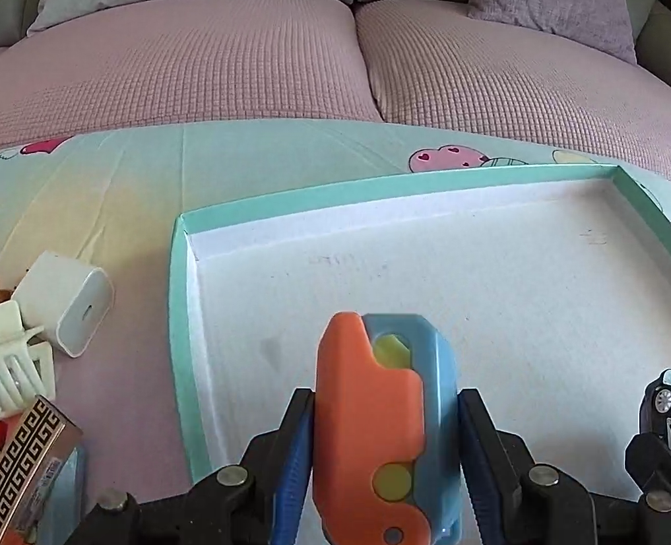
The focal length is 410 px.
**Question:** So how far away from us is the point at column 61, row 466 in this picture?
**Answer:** The z-distance from the camera to the point at column 61, row 466 is 114 mm.

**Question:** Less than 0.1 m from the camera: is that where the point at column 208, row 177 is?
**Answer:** No.

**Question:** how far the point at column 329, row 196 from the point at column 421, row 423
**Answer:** A straight line from the point at column 329, row 196 to the point at column 421, row 423 would be 126 mm long.

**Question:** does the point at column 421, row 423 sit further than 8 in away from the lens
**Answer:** No.

